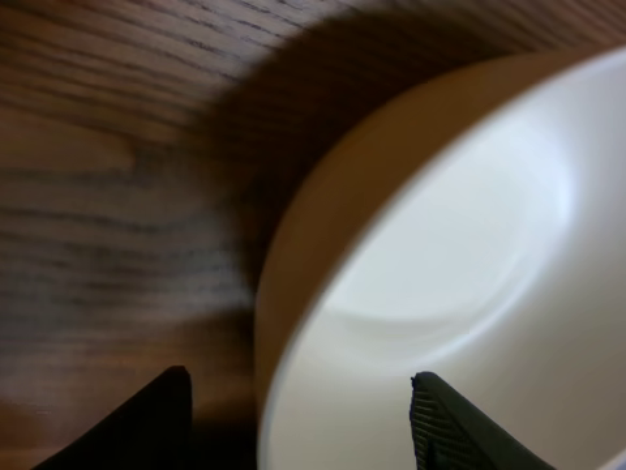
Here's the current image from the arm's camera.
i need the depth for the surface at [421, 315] Approx. 18.6 cm
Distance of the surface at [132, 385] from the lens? Approx. 15.9 cm
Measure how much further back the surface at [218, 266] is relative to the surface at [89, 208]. Approx. 2.4 cm
